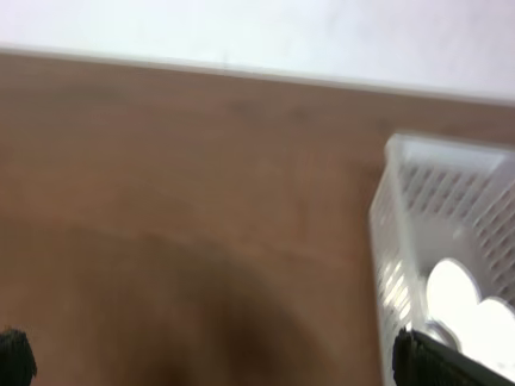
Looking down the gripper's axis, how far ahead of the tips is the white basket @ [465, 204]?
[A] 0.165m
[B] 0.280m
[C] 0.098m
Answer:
[B] 0.280m
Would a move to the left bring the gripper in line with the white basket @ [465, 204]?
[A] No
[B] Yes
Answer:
[A] No
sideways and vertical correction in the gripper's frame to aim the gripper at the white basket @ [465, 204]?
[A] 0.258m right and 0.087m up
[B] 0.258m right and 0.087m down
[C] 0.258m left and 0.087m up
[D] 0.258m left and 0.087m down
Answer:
[B] 0.258m right and 0.087m down
